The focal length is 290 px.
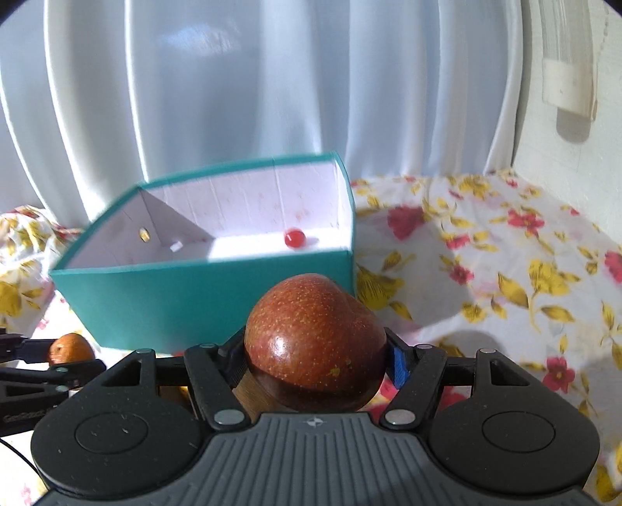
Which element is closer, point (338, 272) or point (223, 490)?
point (223, 490)

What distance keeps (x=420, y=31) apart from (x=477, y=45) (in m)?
0.131

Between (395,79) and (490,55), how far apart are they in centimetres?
22.2

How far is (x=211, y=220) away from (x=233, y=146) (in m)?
0.139

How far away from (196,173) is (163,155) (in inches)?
4.64

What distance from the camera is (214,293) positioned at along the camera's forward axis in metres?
0.189

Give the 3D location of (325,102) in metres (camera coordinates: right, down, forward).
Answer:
(0.018, -0.252, 0.410)

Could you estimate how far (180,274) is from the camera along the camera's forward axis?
180mm

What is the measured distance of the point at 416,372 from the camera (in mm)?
75

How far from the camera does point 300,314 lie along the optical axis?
0.097m

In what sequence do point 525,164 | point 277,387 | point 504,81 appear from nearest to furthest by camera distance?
point 277,387, point 504,81, point 525,164

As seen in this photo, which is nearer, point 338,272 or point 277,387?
point 277,387

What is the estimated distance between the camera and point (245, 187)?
14.14 inches

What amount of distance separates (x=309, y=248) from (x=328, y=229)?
4.6 cm

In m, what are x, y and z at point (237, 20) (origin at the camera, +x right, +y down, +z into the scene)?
(-0.113, -0.356, 0.305)

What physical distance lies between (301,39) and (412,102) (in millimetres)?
210

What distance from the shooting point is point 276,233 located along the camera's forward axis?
1.309 feet

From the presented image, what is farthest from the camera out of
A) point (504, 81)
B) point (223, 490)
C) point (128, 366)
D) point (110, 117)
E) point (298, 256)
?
point (504, 81)

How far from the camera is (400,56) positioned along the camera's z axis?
1.189 feet

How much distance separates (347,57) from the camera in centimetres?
36.6

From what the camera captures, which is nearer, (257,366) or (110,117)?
(257,366)

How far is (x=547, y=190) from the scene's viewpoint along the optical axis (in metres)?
0.429

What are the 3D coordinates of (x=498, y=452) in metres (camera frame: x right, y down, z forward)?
(0.036, 0.037, 0.039)
